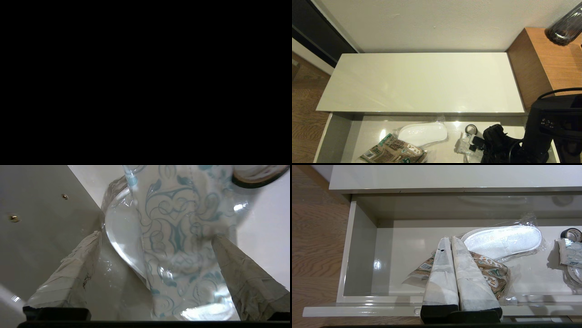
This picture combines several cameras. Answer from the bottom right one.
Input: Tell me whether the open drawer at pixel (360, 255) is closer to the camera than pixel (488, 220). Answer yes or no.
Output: yes
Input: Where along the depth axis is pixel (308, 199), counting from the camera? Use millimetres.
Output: approx. 1009 mm
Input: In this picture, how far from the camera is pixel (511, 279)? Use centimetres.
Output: approx. 49.7 cm
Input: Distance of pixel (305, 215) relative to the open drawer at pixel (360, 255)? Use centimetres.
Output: approx. 91.2 cm
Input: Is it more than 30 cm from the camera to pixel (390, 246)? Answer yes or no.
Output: yes
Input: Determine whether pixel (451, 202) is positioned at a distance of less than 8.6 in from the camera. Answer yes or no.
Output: no
